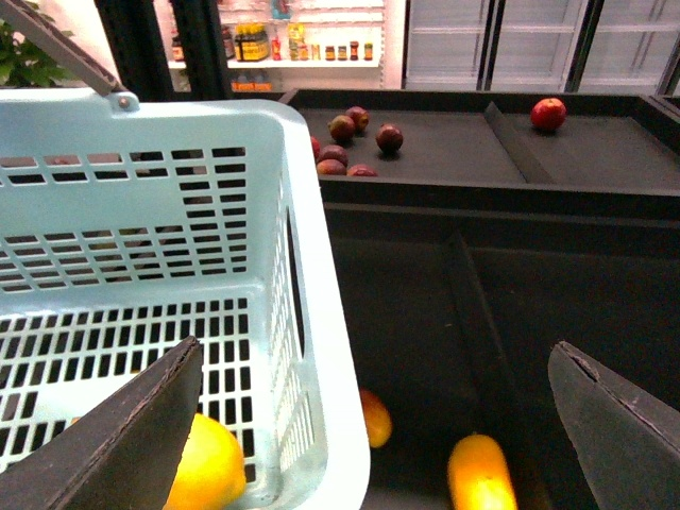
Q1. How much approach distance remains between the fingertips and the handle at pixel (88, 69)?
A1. 20.5 centimetres.

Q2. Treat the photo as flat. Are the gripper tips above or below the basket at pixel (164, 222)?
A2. Below.

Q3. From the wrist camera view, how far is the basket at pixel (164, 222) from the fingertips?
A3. 30.0 centimetres.

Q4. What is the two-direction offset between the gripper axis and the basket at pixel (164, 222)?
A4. 15.6 centimetres to the left and 7.9 centimetres down.

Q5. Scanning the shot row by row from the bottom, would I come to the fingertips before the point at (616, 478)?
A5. No.

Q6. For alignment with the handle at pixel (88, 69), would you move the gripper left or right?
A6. Left.

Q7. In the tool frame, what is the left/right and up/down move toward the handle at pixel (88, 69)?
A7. 16.3 centimetres to the left and 4.2 centimetres up.

